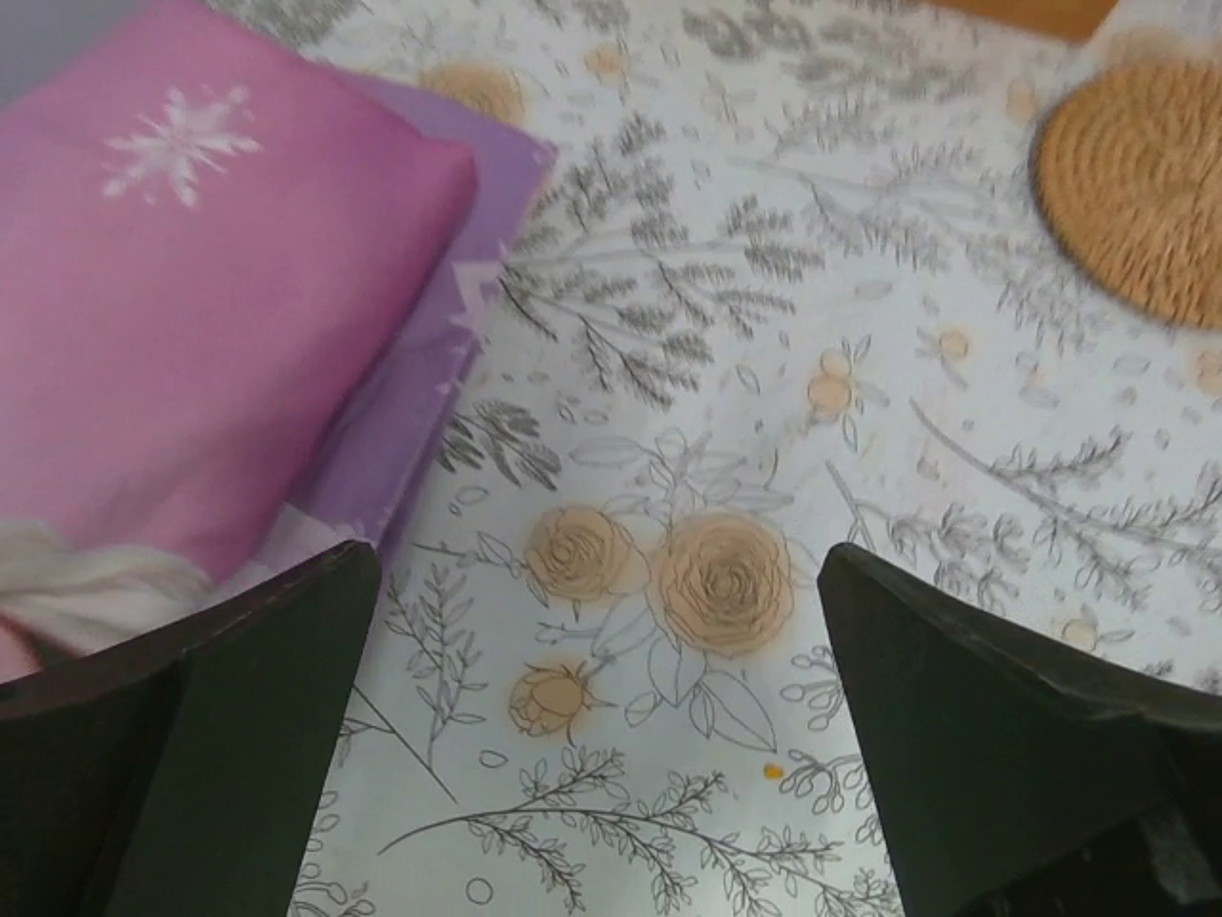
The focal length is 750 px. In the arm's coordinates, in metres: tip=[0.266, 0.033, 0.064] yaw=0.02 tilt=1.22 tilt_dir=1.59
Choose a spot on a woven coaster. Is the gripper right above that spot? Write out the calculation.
Woven coaster: pixel (1131, 148)
Where the gripper would land: (600, 606)
Offset right in the picture ~ 0.172 m
Offset up in the picture ~ 0.145 m
Picture right, in the arm's axes = (cos(yaw), sin(yaw)) = (cos(0.02), sin(0.02)) = (1.000, 0.020)
Picture up, in the arm's axes = (-sin(yaw), cos(yaw)) = (-0.020, 1.000)
Move = offset right * picture right + offset up * picture up = 0.172 * (1.000, 0.020) + 0.145 * (-0.020, 1.000) = (0.169, 0.148) m
New position = tip + move = (0.266, 0.033) + (0.169, 0.148) = (0.435, 0.181) m
Length of the move = sqrt(0.169**2 + 0.148**2) = 0.225 m
Lined up (within 0.02 m)? 0.225 >= 0.02, so no
